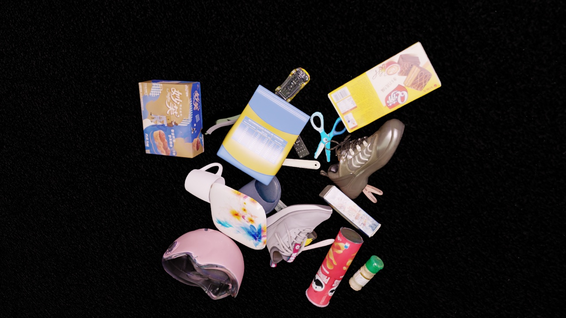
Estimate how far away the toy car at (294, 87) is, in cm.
102.2
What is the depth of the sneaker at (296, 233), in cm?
105.3
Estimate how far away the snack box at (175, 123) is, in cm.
113.7
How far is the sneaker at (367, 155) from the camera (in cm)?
98.3
